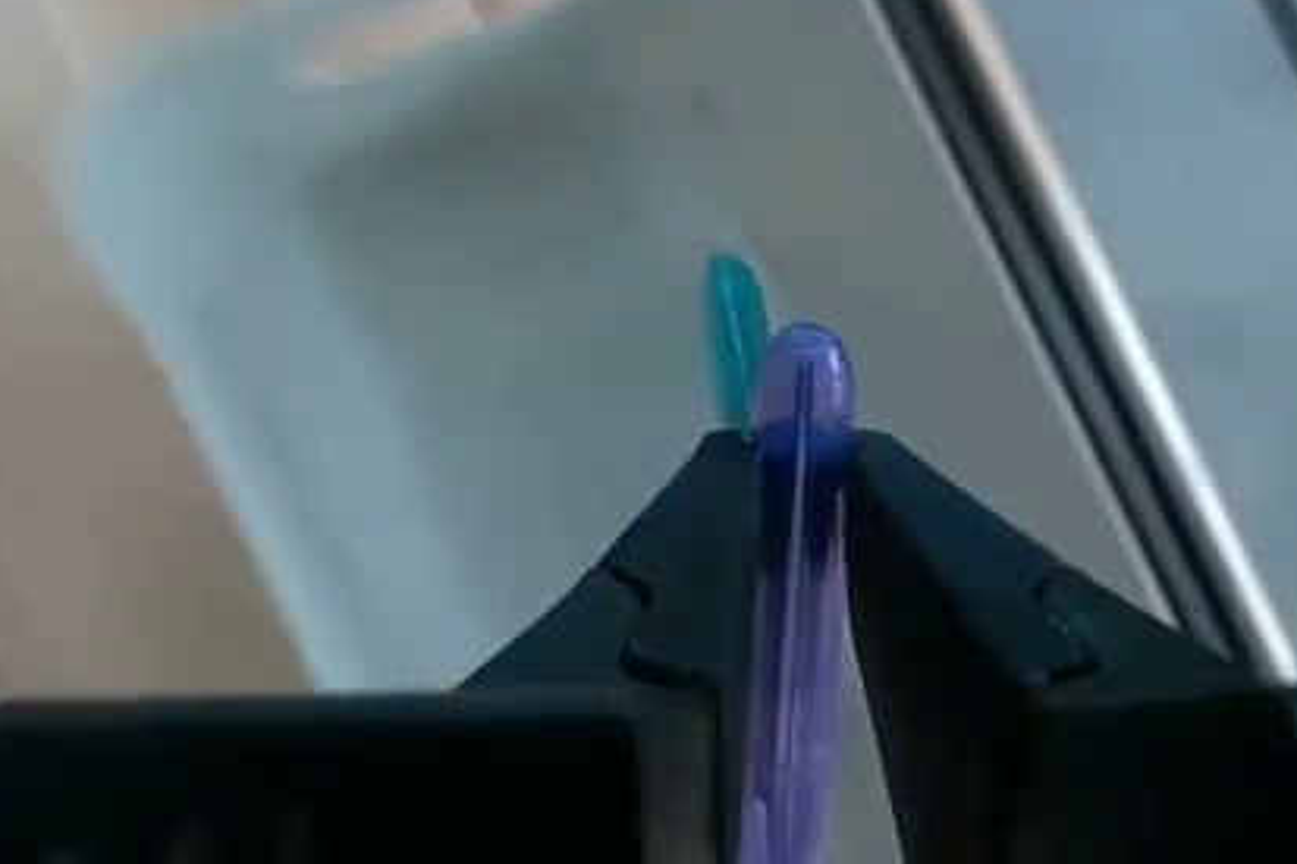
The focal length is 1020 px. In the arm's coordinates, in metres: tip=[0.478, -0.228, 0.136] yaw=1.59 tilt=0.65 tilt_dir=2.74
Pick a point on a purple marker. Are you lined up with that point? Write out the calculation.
Purple marker: at (792, 535)
Going straight down, the gripper lands at: (587, 505)
Error right in the picture ≈ -0.004 m
Error up in the picture ≈ -0.007 m
Picture right, in the arm's axes = (cos(yaw), sin(yaw)) = (cos(1.59), sin(1.59)) = (-0.019, 1.000)
Picture up, in the arm's axes = (-sin(yaw), cos(yaw)) = (-1.000, -0.019)
Move = error right * picture right + error up * picture up = -0.004 * (-0.019, 1.000) + (-0.007) * (-1.000, -0.019) = (0.007, -0.004) m
Target = tip + move = (0.478, -0.228) + (0.007, -0.004) = (0.485, -0.232) m
Length of the move = sqrt(0.007^2 + (-0.004)^2) = 0.008 m
Lined up (within 0.02 m)? 0.008 < 0.02, so yes
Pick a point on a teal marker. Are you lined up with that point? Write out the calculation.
Teal marker: at (733, 331)
Going straight down, the gripper lands at: (587, 505)
Error right in the picture ≈ 0.033 m
Error up in the picture ≈ 0.041 m
Picture right, in the arm's axes = (cos(yaw), sin(yaw)) = (cos(1.59), sin(1.59)) = (-0.019, 1.000)
Picture up, in the arm's axes = (-sin(yaw), cos(yaw)) = (-1.000, -0.019)
Move = error right * picture right + error up * picture up = 0.033 * (-0.019, 1.000) + 0.041 * (-1.000, -0.019) = (-0.042, 0.032) m
Target = tip + move = (0.478, -0.228) + (-0.042, 0.032) = (0.436, -0.196) m
Length of the move = sqrt((-0.042)^2 + 0.032^2) = 0.053 m
Lined up (within 0.02 m)? 0.053 >= 0.02, so no
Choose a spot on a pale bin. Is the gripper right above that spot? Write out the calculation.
Pale bin: at (598, 265)
Going straight down, the gripper lands at: (587, 505)
Error right in the picture ≈ 0.000 m
Error up in the picture ≈ 0.056 m
Picture right, in the arm's axes = (cos(yaw), sin(yaw)) = (cos(1.59), sin(1.59)) = (-0.019, 1.000)
Picture up, in the arm's axes = (-sin(yaw), cos(yaw)) = (-1.000, -0.019)
Move = error right * picture right + error up * picture up = 0.000 * (-0.019, 1.000) + 0.056 * (-1.000, -0.019) = (-0.056, -0.001) m
Target = tip + move = (0.478, -0.228) + (-0.056, -0.001) = (0.422, -0.229) m
Length of the move = sqrt((-0.056)^2 + (-0.001)^2) = 0.056 m
Lined up (within 0.02 m)? 0.056 >= 0.02, so no
